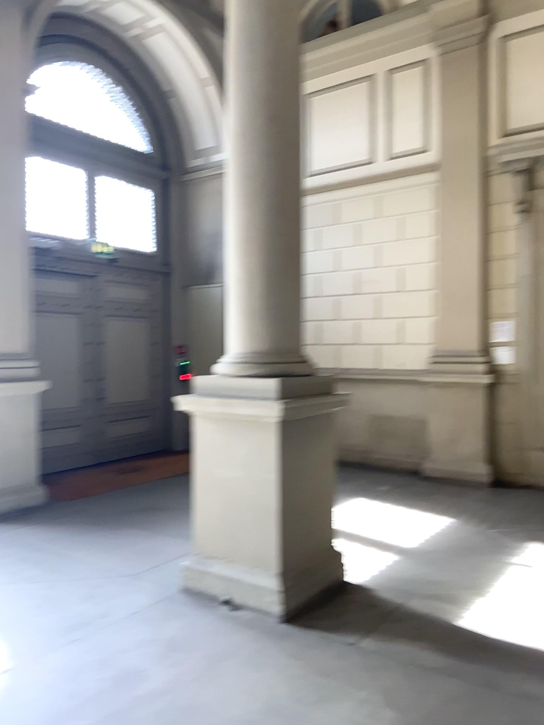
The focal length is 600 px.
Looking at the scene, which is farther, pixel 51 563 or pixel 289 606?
pixel 51 563

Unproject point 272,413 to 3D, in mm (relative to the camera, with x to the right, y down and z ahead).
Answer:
(7, 363, 3723)

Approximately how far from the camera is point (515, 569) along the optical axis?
4.36m

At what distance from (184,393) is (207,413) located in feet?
0.74

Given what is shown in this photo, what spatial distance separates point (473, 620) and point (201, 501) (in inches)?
72.4

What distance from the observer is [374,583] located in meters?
4.12

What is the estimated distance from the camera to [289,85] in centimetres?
394

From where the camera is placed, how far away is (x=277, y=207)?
392 centimetres

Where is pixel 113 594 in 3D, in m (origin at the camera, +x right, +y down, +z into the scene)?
(-1.03, 1.57, 3.96)

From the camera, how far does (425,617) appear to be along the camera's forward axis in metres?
3.64

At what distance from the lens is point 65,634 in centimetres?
344

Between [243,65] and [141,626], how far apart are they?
357 centimetres

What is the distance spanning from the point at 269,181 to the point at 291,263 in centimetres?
55

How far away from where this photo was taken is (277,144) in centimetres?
392

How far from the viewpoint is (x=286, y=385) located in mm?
3787

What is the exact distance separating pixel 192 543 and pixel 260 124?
9.33 feet

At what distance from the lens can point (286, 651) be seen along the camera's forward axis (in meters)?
3.22

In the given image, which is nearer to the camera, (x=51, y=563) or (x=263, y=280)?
(x=263, y=280)

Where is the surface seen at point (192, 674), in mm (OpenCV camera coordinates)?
(-388, 1588, 3002)

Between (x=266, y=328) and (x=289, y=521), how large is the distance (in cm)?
124
